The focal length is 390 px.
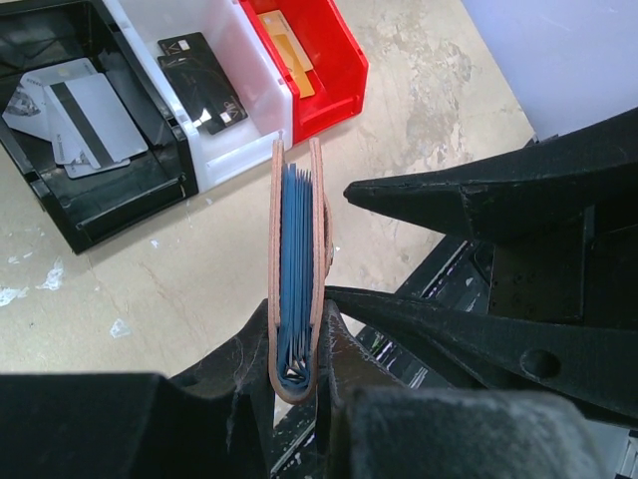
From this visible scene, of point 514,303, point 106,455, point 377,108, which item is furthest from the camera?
point 377,108

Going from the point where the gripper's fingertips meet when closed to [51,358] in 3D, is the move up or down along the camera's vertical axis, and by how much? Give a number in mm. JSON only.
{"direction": "down", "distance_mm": 73}

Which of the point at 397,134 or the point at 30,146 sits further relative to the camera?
the point at 397,134

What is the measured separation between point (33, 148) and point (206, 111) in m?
0.164

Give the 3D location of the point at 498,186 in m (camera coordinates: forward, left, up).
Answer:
(0.133, -0.060, 0.020)

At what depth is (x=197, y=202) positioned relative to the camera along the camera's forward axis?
408 millimetres

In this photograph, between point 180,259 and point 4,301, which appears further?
point 180,259

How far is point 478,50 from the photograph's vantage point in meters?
0.716

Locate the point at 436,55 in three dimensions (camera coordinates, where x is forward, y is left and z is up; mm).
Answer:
(650, -189, 316)

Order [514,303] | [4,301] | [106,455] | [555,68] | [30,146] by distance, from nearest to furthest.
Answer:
[106,455] < [514,303] < [4,301] < [30,146] < [555,68]

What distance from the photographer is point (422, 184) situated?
0.481ft

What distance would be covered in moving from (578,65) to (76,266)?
32.84 inches

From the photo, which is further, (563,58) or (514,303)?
(563,58)

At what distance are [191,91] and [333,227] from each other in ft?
0.732

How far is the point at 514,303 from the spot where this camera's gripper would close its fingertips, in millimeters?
88

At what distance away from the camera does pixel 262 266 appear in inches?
16.99

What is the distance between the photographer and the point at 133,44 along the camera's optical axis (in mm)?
324

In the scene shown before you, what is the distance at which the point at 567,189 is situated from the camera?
12.5 cm

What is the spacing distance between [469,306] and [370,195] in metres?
0.476

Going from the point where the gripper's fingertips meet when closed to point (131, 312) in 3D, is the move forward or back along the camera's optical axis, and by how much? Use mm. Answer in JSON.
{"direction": "forward", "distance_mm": 211}

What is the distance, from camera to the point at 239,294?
0.414 metres

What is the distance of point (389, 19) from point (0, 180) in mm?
558

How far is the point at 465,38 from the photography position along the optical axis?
0.700m

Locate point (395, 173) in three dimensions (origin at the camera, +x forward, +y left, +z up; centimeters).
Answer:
(55.6, -10.2, 10.0)

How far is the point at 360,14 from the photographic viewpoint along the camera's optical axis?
0.577 metres

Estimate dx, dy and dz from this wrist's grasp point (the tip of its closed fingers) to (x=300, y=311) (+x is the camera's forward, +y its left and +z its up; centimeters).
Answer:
(-4.0, -0.2, 0.6)

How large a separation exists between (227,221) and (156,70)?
0.159m
